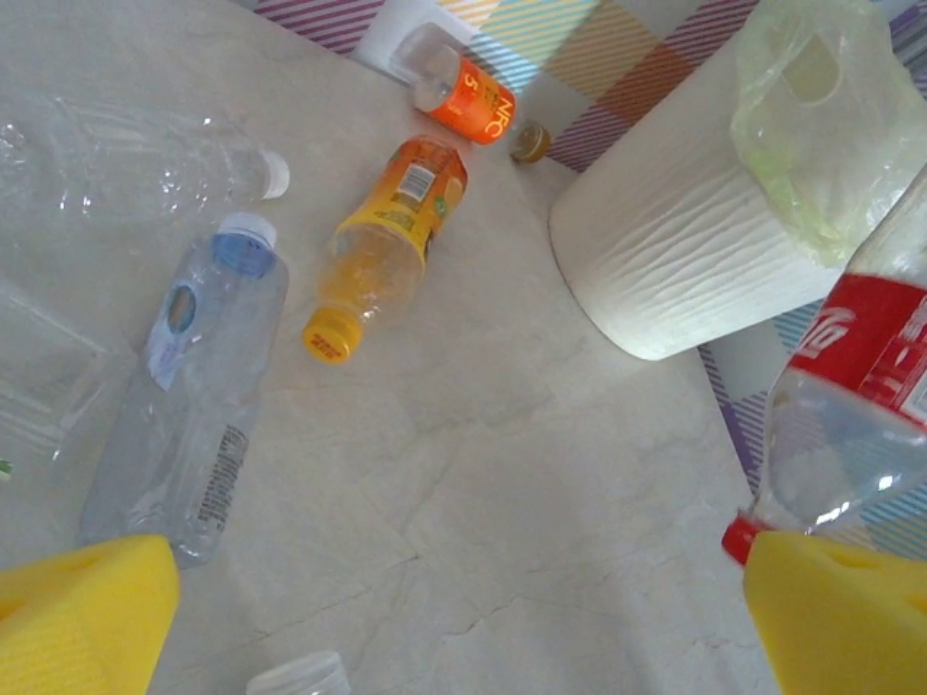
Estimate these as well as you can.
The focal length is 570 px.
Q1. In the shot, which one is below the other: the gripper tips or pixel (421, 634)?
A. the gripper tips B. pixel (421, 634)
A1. B

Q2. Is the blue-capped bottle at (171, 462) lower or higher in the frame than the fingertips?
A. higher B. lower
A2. A

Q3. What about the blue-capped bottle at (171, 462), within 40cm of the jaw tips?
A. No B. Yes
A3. B

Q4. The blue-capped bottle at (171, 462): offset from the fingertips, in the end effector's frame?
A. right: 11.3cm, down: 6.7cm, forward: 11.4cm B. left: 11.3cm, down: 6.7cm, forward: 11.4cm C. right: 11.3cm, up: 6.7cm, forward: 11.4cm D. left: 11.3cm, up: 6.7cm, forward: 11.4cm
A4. B

